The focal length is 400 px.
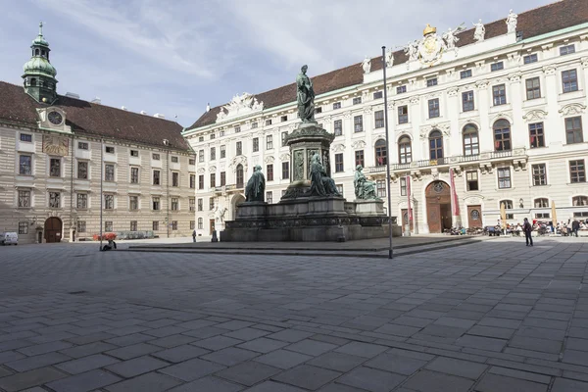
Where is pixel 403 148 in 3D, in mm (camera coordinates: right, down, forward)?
(11618, -5053, 42875)

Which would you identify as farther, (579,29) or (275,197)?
(275,197)

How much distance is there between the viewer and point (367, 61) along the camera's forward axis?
45344 millimetres

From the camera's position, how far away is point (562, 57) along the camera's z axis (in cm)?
3400

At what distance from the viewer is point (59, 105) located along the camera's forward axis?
48219 millimetres

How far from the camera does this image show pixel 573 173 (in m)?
33.4

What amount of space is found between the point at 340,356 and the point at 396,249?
11733 millimetres

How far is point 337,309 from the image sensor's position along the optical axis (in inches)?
242

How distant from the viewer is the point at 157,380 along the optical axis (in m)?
3.42

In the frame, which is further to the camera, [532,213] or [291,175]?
[532,213]

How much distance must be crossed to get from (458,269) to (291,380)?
8364mm

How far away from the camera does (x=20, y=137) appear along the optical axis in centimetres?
4197

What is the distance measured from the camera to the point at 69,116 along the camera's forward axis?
47.7 meters

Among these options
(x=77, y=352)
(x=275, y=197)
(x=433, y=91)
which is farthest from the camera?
(x=275, y=197)

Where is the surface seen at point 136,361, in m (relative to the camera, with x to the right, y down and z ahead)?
(-1.54, 1.61, 3.94)

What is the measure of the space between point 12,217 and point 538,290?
154ft

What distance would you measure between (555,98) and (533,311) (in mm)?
36014

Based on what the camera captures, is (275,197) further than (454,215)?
Yes

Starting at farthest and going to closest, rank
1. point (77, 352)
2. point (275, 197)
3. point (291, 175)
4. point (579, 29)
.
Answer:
point (275, 197), point (579, 29), point (291, 175), point (77, 352)

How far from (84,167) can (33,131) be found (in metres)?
6.31

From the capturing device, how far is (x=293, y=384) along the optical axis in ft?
10.8

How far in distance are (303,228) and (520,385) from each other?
1752 centimetres

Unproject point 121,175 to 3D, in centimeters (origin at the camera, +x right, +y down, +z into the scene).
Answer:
(-2146, -249, 5003)
